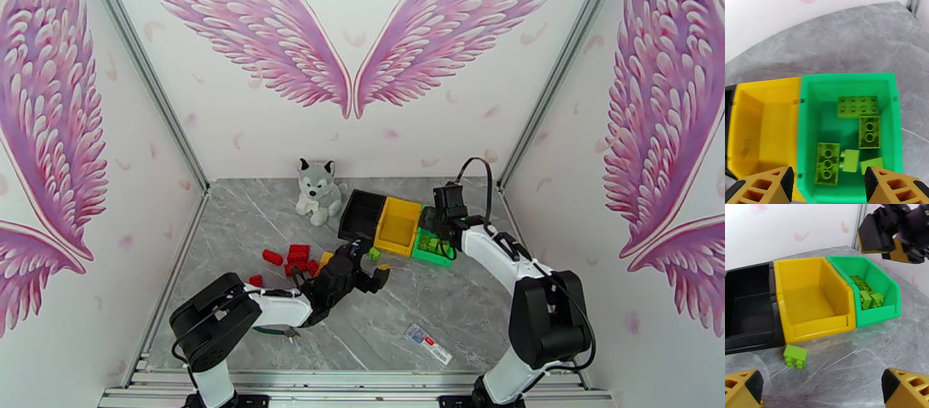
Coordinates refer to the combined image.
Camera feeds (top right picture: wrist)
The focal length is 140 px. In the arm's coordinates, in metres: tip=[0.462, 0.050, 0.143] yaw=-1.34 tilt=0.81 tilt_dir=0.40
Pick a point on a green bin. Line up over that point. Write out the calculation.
Green bin: pixel (848, 77)
Going straight down, the gripper lands at: (842, 161)
Gap right in the picture ≈ 0.014 m
Gap up in the picture ≈ 0.102 m
Picture right, in the arm's axes = (cos(yaw), sin(yaw)) = (cos(-1.34), sin(-1.34)) = (0.229, -0.973)
Picture up, in the arm's axes = (-sin(yaw), cos(yaw)) = (0.973, 0.229)
Move = gap right × picture right + gap up × picture up = 0.014 × (0.229, -0.973) + 0.102 × (0.973, 0.229) = (0.102, 0.010) m
Target = tip + move = (0.462, 0.050) + (0.102, 0.010) = (0.564, 0.060) m
Length of the move = √(0.102² + 0.010²) = 0.102 m
Lined up before the move (within 0.02 m)? 0.102 ≥ 0.02, so no
